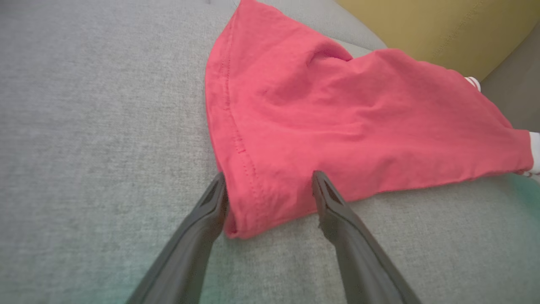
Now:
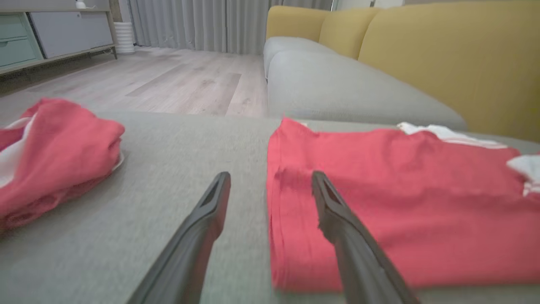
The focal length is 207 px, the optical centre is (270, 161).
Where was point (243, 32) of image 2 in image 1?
out of view
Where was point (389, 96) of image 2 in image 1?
[331, 18]
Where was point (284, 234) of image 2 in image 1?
moved
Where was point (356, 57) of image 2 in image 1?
out of view
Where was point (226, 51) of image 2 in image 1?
out of view
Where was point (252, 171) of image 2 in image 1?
[166, 24]
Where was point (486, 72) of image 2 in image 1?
[417, 11]
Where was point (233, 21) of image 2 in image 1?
out of view
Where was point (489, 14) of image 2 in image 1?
out of view
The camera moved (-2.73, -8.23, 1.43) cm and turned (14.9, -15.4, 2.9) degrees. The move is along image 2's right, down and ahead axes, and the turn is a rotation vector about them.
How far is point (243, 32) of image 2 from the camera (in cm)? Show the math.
Match in image 1: out of view, so can't triangulate
Depth ≈ 307.5 cm
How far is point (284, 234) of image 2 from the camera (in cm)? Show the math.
Match in image 1: it moved, so can't triangulate
Depth ≈ 15.0 cm
